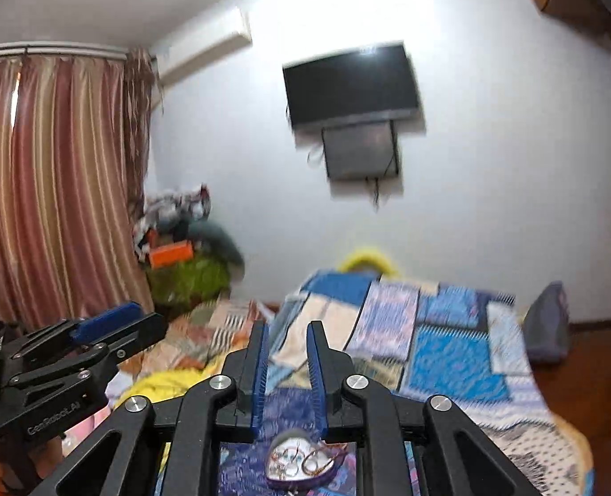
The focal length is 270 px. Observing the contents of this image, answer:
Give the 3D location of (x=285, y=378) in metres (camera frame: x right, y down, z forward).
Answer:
(-0.038, 0.276, 0.535)

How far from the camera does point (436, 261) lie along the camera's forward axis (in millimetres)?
1425

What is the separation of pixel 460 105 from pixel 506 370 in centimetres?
128.5

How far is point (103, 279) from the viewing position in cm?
150.0

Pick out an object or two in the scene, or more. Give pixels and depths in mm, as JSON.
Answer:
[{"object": "TV", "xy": [352, 84], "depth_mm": 1289}, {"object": "yellow blanket", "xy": [168, 384], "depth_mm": 551}, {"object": "orange box", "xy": [170, 253], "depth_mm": 1539}]

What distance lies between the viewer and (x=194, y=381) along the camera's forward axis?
1.944 feet

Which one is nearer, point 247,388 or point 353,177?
point 247,388

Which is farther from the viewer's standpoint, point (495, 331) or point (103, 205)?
point (103, 205)

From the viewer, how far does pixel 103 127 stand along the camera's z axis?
1.510 m

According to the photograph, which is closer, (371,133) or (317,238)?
(371,133)

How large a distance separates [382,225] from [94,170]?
6.438 ft

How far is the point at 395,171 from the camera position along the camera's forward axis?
1.333 meters

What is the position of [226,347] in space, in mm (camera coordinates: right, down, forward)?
(-306, 389, 998)

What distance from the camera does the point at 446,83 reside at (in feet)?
3.763

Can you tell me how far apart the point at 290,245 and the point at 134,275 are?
113.0cm

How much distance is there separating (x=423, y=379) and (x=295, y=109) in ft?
4.777

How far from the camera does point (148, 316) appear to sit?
146 millimetres

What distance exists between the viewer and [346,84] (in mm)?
1298
